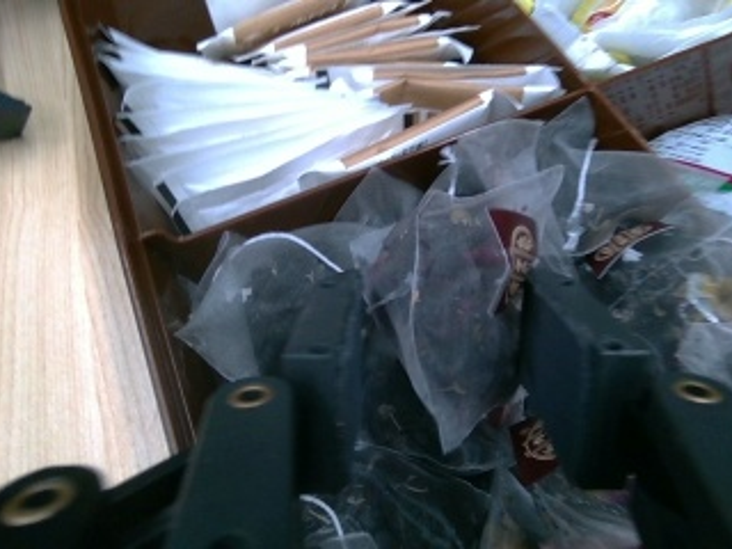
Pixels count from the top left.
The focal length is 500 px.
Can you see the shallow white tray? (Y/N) N
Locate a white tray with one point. not found
